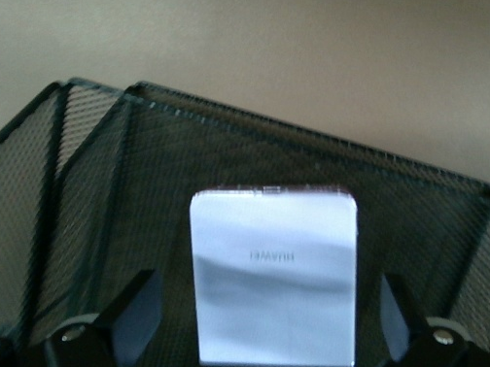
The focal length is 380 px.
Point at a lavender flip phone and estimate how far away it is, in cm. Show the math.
Position in the image: (274, 274)
Opposite edges: (193, 276), (356, 279)
Span in pixels = √((356 − 193)² + (279 − 276)²) = 163 px
Real span ≈ 7.2 cm
Distance = focal length × real span ÷ span in pixels = 380 × 7.2 ÷ 163 = 16.8 cm
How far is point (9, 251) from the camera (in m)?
0.172
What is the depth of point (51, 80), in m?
0.241
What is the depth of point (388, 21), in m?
0.231
